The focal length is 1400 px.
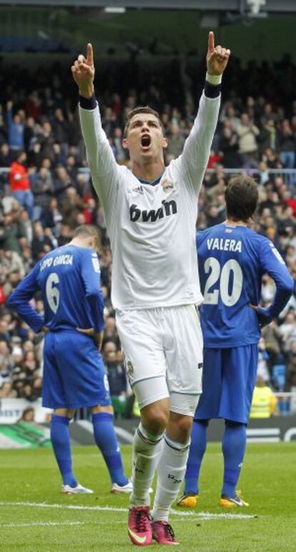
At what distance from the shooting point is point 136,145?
7988 millimetres

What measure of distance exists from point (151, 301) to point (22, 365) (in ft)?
49.2

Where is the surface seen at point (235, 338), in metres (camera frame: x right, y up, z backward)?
(0.65, -0.46, -10.40)

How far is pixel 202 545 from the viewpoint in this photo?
7637 mm

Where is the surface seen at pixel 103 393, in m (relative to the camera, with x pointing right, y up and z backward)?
(-0.38, -1.01, -12.04)

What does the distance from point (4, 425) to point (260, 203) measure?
10.1m

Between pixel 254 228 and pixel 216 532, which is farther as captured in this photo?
pixel 254 228

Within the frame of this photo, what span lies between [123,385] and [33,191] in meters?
6.18

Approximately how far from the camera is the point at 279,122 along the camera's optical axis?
110ft

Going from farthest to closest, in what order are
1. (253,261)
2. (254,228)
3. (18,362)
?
(254,228)
(18,362)
(253,261)

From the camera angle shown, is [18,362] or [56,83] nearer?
[18,362]

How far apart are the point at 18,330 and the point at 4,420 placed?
3.21 metres

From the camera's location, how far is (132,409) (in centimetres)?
2214

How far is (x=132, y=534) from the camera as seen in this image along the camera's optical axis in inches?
305

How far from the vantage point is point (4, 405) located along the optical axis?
2159 centimetres

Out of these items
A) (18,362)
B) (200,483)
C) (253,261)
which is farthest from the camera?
(18,362)

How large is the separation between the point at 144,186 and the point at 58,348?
4.17 m

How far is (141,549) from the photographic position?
7.50 m

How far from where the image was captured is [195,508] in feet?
33.4

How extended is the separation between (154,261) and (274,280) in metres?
2.52

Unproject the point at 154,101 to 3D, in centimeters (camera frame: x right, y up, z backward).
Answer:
(16, 414, -3331)

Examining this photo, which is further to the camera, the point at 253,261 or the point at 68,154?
the point at 68,154

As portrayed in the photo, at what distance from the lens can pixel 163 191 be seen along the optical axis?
797cm
